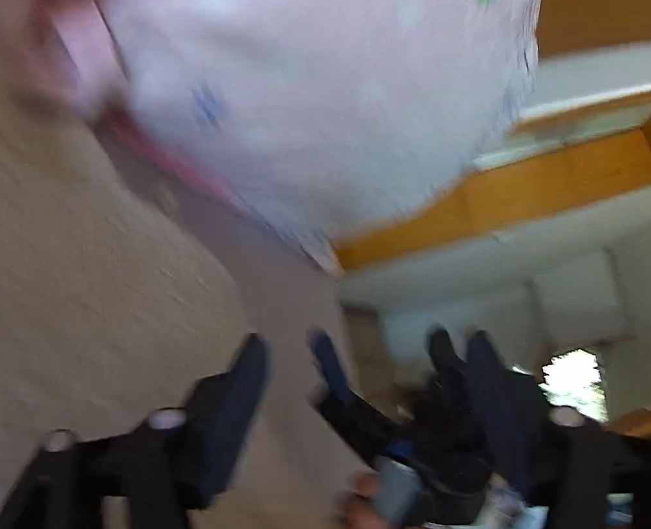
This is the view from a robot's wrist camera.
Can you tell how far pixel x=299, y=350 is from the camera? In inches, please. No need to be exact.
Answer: 16 inches
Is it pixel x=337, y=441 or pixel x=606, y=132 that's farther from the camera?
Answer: Pixel x=606, y=132
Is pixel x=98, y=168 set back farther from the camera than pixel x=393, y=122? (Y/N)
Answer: N
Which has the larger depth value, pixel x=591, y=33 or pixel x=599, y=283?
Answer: Pixel x=599, y=283
